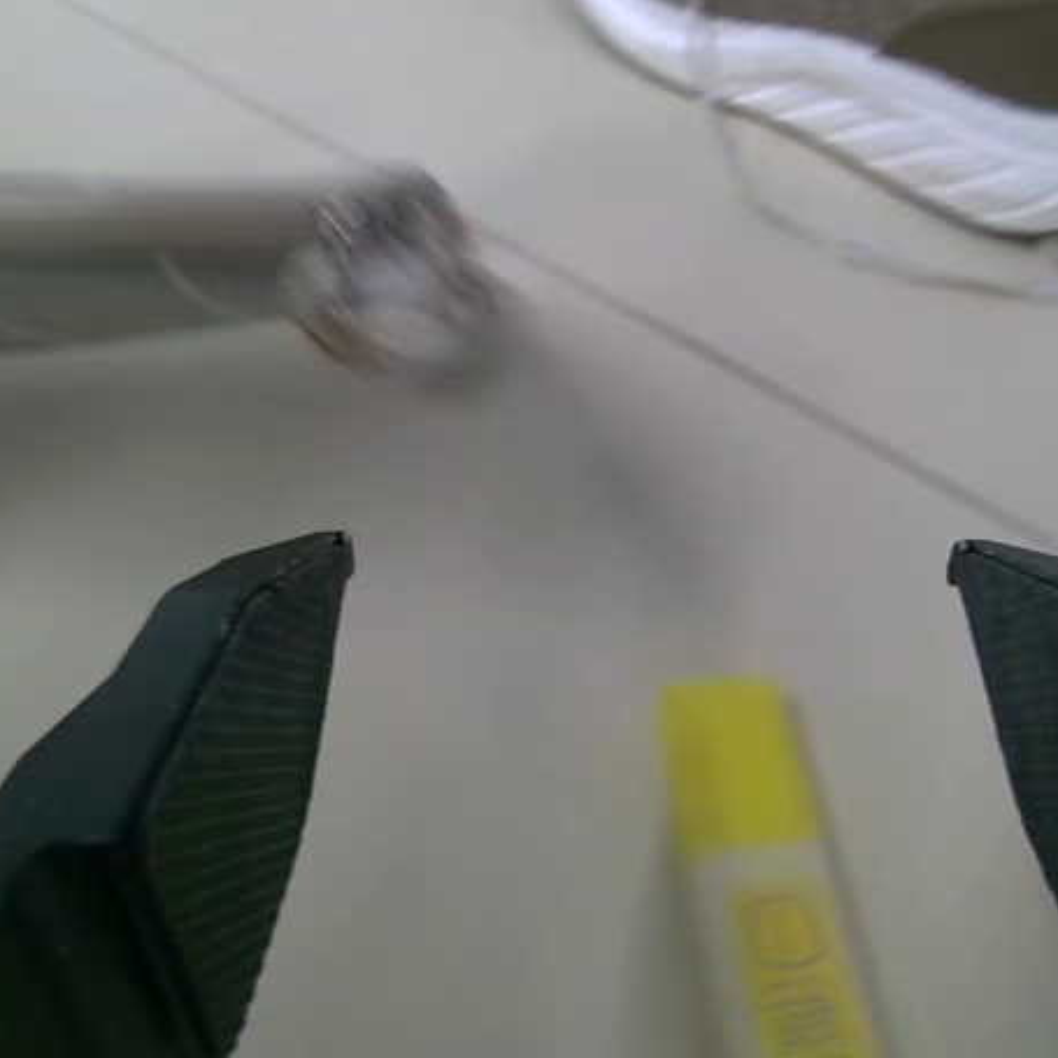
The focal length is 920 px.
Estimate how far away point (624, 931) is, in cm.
15.9
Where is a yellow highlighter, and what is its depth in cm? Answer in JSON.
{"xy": [784, 966], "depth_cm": 15.1}
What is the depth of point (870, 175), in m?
0.33
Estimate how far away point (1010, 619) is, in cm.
9.0
